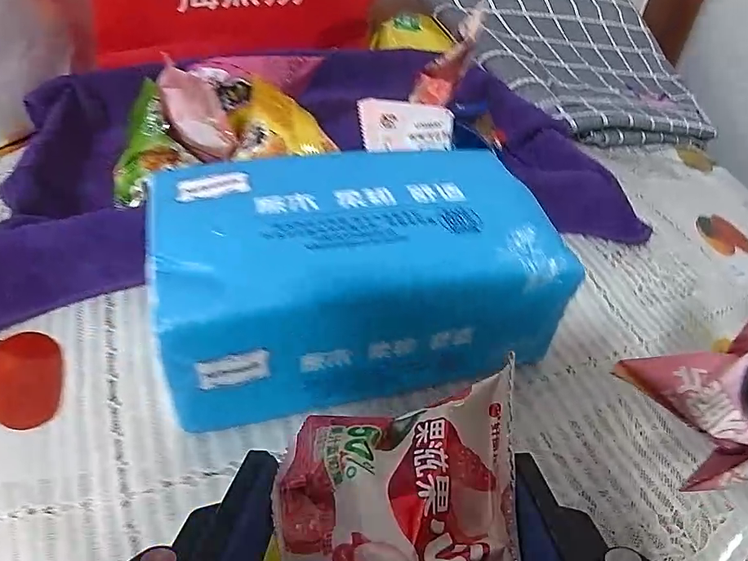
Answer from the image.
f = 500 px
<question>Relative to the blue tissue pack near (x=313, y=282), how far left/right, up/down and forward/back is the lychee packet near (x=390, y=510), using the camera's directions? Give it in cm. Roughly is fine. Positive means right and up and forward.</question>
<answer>[2, -5, -5]</answer>
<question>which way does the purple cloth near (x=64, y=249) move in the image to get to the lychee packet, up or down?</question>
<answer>down</answer>
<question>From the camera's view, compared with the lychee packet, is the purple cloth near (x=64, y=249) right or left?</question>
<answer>left</answer>
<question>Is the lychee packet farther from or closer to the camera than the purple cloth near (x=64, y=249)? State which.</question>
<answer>closer</answer>
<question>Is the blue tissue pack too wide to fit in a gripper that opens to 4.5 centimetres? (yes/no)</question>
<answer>Yes</answer>
